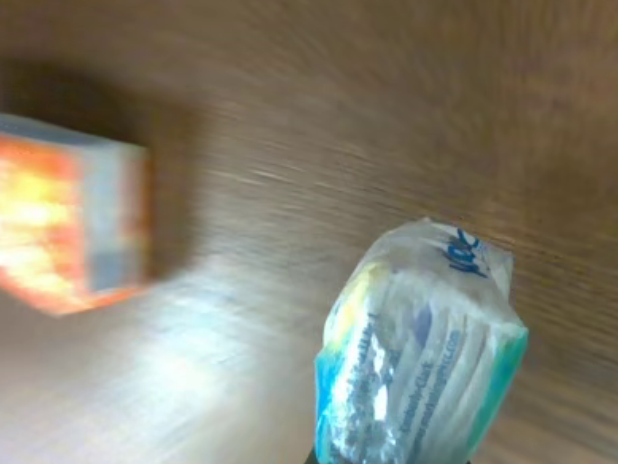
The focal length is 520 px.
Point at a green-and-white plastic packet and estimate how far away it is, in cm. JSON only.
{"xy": [418, 356], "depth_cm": 7.1}
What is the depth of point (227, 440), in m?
0.185
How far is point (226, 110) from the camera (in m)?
0.157
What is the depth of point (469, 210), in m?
0.133
